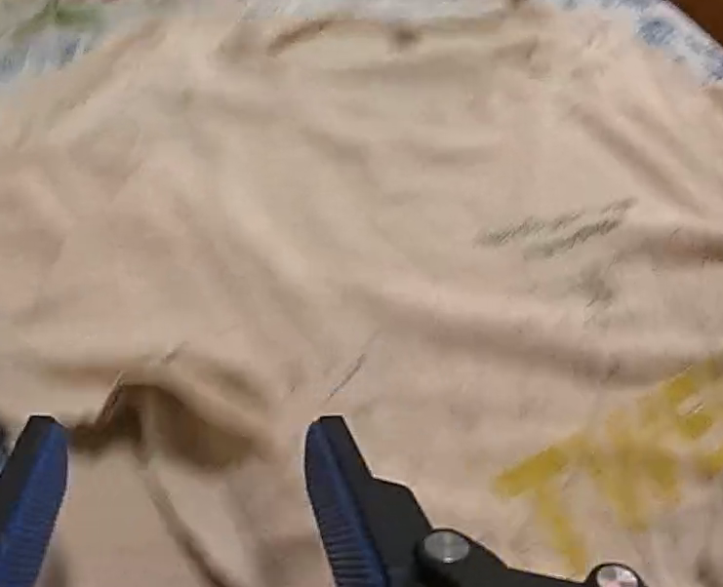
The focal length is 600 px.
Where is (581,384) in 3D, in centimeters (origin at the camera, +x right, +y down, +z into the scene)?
(8.5, 3.4, 21.5)

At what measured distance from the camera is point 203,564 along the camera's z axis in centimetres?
14.8

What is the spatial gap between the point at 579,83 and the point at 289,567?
30.2 centimetres

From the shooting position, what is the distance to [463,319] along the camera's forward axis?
0.718 ft

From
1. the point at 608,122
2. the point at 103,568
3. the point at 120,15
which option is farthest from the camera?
the point at 120,15

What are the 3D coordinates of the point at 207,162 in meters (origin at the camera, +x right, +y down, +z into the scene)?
(-0.061, -0.053, 0.233)

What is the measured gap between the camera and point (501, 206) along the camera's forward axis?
0.845 ft

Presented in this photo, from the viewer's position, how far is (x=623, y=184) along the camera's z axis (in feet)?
0.939

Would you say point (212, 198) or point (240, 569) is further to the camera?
point (212, 198)

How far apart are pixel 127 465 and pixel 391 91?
0.705 ft

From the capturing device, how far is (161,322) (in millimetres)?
190

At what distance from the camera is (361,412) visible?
191 millimetres

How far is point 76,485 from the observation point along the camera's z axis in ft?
0.498

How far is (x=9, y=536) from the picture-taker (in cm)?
7.2

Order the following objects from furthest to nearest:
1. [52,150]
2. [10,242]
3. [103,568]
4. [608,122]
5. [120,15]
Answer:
1. [120,15]
2. [608,122]
3. [52,150]
4. [10,242]
5. [103,568]

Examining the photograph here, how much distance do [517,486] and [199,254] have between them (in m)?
0.137

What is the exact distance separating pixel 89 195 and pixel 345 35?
0.577 feet

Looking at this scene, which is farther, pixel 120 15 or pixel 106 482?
pixel 120 15

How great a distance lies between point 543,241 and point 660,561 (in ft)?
0.452

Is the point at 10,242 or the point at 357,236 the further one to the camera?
the point at 357,236

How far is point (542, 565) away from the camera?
0.174 m

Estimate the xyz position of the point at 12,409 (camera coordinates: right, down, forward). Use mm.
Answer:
(-106, 37, 160)

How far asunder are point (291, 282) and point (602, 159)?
0.612ft
